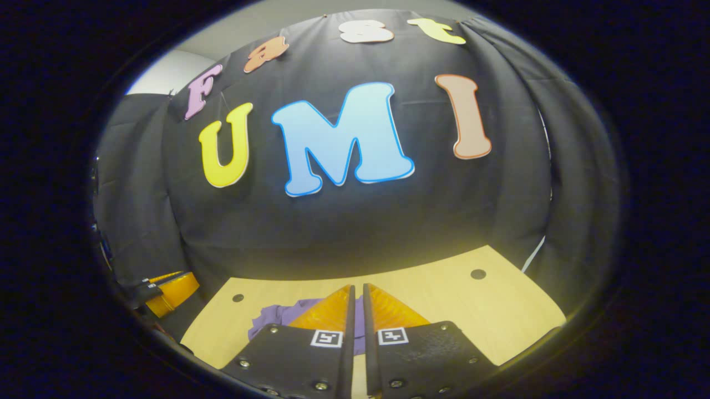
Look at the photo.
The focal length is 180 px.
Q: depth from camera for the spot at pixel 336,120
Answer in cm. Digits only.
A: 42.4
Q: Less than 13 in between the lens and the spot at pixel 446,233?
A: no
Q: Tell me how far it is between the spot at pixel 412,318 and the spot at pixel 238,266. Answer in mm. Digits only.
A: 739
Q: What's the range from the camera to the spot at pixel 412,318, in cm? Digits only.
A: 7.9
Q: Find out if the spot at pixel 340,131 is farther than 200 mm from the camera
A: yes
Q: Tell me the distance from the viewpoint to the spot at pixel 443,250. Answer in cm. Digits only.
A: 54.1
